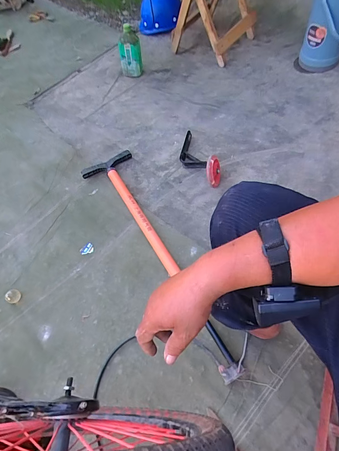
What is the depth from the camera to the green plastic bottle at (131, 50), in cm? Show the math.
Edges: (126, 23), (133, 77)
Actual size across the line of sight: about 25.3 cm
Size in pixels = sqrt((133 - 126)^2 + (77 - 23)^2) = 54 px
Focal length: about 290 px
Depth = focal length * actual size / size in pixels = 290 * 25.3 / 54 = 135.9 cm
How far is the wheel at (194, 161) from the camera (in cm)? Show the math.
Edges: (183, 144), (220, 181)
Actual size across the line of sight: about 18.4 cm
Size in pixels = sqrt((220 - 183)^2 + (181 - 144)^2) = 52 px
Depth = focal length * actual size / size in pixels = 290 * 18.4 / 52 = 102.6 cm
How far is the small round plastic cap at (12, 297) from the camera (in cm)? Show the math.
Edges: (4, 296), (21, 296)
Actual size across the line of sight: about 5.2 cm
Size in pixels = 21 - 4 = 17 px
Depth = focal length * actual size / size in pixels = 290 * 5.2 / 17 = 88.7 cm
